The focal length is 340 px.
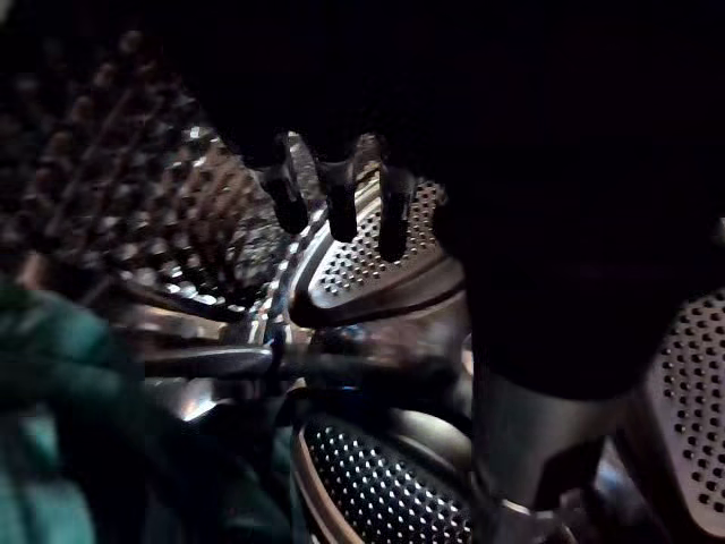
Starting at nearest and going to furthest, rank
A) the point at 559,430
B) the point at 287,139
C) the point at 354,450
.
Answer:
the point at 559,430 → the point at 287,139 → the point at 354,450

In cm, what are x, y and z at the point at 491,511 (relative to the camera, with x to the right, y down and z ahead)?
(2.7, 5.1, 7.7)

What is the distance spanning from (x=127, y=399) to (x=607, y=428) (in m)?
0.128

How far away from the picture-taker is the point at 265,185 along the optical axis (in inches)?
6.39

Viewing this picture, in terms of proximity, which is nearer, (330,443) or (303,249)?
(330,443)

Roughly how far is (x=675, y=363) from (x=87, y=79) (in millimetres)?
465

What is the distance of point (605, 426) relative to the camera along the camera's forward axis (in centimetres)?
6.2

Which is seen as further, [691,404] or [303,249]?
[303,249]

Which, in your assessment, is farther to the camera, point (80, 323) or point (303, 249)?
point (303, 249)

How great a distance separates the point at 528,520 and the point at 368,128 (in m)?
0.090

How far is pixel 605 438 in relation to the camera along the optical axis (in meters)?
0.065

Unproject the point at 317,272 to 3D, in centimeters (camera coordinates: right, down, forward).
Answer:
(-7.6, -1.5, 48.7)

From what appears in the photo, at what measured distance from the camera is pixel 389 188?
17.3cm

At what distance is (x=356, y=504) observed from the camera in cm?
35.9

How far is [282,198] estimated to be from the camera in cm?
16.9

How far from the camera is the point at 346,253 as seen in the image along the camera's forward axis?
491mm

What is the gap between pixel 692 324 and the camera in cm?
32.1

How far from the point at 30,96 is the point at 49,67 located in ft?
0.047

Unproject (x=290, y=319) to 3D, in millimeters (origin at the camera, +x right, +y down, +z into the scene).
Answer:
(-106, 47, 452)

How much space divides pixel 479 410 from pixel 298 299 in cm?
41.2

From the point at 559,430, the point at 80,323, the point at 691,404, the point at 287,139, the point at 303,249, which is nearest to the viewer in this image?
the point at 559,430

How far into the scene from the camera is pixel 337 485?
1.220 feet
